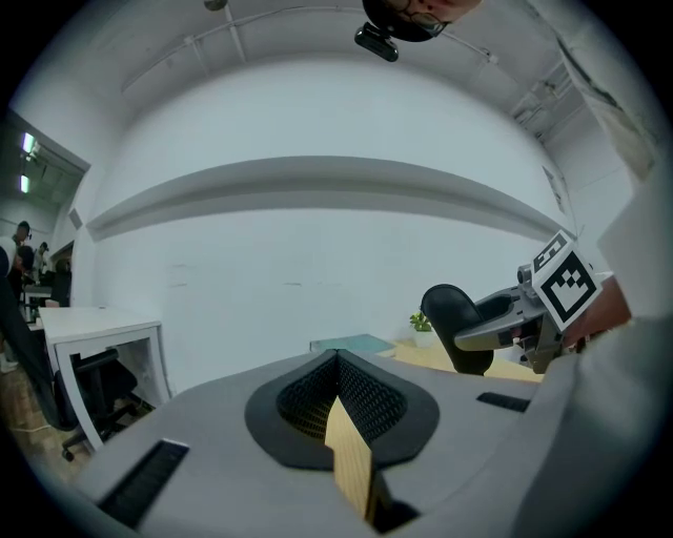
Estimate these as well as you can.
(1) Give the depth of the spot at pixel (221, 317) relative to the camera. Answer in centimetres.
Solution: 62.6 cm
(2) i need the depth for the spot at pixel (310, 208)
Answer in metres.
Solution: 0.704 m
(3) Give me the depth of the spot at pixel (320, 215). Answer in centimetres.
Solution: 70.2 cm
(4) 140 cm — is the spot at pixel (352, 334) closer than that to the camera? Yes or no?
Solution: Yes
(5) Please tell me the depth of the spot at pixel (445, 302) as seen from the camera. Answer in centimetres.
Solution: 19.1 cm
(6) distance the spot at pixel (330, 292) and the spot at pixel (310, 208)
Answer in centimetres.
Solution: 39.6 cm
